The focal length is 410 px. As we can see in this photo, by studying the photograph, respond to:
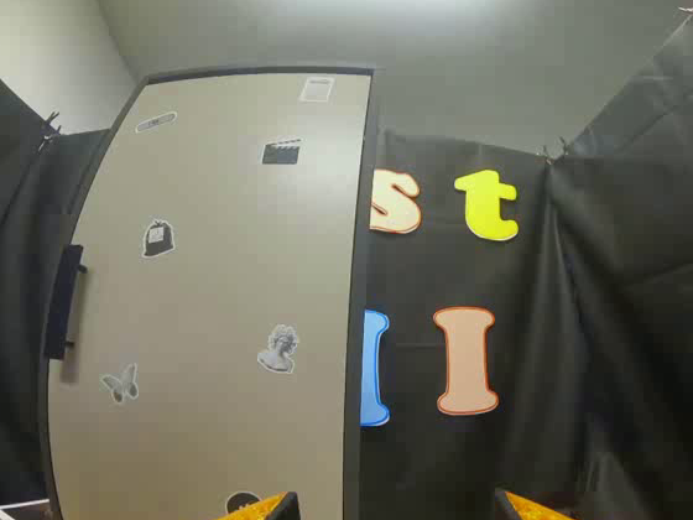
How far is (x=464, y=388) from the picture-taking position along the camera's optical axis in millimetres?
892

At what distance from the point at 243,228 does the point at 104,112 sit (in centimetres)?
263.0

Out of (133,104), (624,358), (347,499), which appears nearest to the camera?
(347,499)

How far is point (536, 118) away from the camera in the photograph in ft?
7.213

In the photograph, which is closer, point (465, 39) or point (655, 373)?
point (655, 373)

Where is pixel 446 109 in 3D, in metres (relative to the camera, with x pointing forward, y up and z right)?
(2.251, 1.090, 0.575)

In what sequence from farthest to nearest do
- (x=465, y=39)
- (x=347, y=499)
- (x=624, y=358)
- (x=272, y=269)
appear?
(x=465, y=39) > (x=624, y=358) > (x=272, y=269) > (x=347, y=499)

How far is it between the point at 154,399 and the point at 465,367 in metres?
0.770

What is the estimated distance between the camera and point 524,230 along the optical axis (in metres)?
1.047

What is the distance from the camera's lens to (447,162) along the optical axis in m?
1.147

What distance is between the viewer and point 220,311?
15.01 inches

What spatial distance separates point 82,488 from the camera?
0.304 m

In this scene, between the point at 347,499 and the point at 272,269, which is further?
the point at 272,269

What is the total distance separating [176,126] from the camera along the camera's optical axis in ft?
1.597

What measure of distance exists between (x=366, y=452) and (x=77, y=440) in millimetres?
741

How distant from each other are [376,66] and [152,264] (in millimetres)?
429

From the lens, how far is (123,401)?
13.52 inches

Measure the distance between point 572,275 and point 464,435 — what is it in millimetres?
560

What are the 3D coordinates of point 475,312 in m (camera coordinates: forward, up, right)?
(0.965, -0.148, 0.332)

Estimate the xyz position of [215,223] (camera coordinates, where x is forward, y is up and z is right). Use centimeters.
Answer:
(42.1, 5.0, -14.4)

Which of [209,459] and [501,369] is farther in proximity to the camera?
[501,369]

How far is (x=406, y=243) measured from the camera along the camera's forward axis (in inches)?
41.10

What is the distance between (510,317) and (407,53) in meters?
1.887
